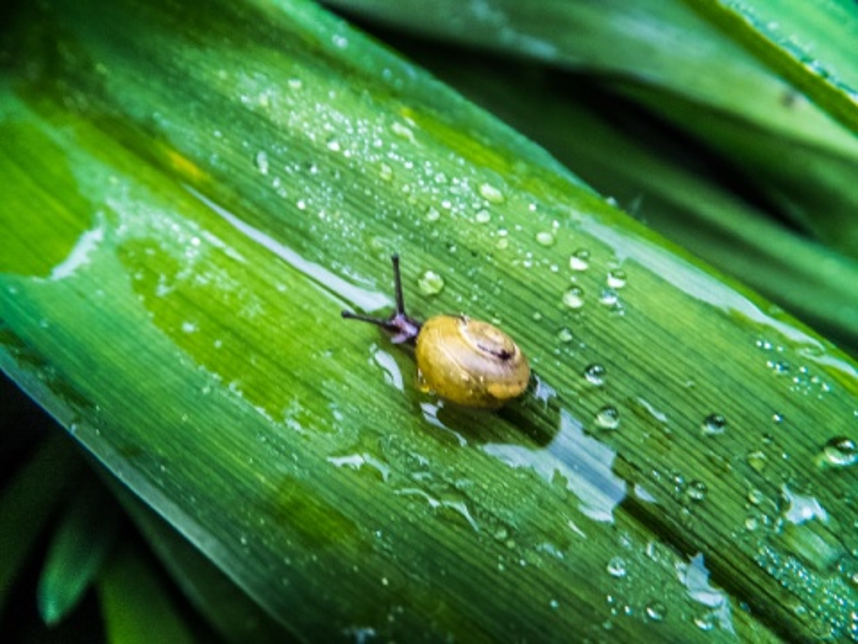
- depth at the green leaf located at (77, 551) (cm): 10.7
